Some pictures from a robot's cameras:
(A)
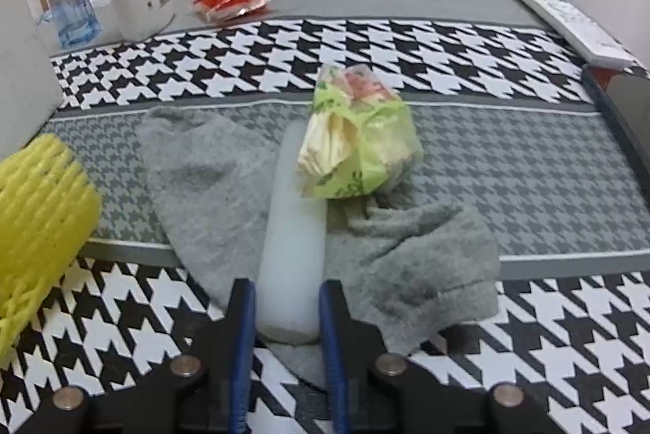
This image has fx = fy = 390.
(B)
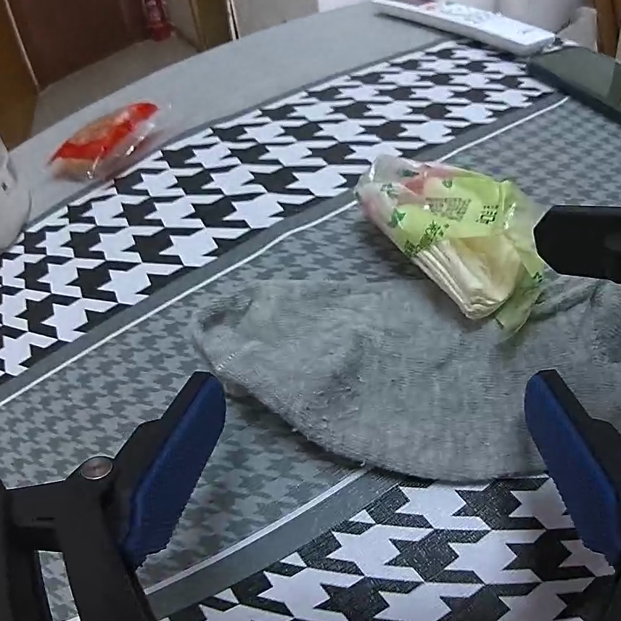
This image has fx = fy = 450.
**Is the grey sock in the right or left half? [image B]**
right

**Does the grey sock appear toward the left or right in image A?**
left

